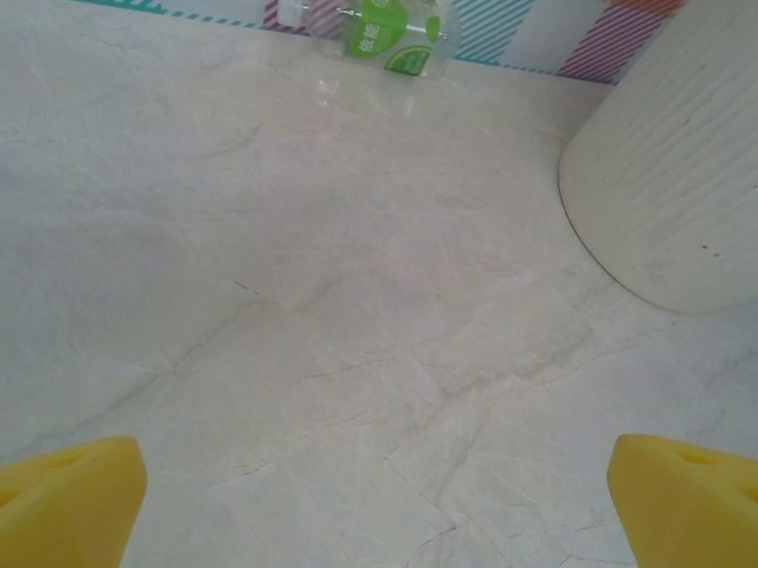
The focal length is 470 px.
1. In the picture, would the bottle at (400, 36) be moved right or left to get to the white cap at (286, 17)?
left
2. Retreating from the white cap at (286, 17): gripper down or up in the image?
down
